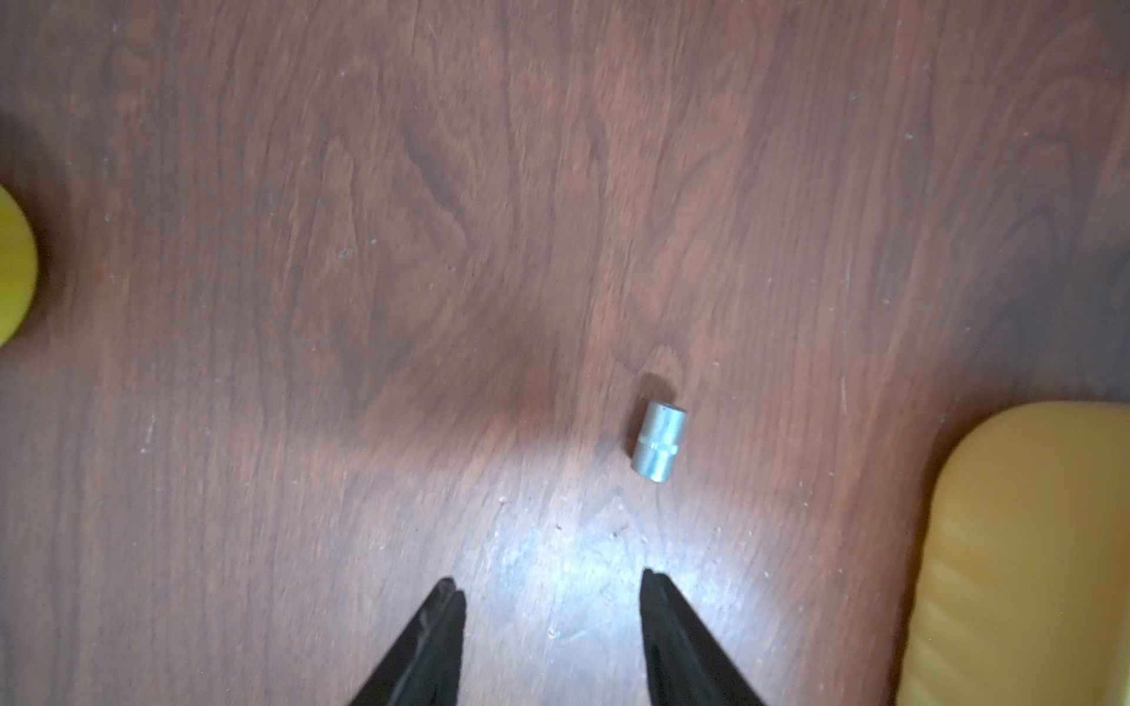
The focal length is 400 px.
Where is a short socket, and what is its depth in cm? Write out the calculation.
Pixel: (661, 435)
Edges: (647, 478), (670, 405)
Apparent size = sqrt((670 - 647)**2 + (478 - 405)**2) = 77 px
Real size ~ 2.4 cm
Distance from the camera = focal length * real size / apparent size = 400 * 2.4 / 77 = 12.5 cm
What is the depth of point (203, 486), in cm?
13.3
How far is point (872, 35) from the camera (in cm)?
13.9
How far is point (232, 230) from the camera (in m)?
0.126
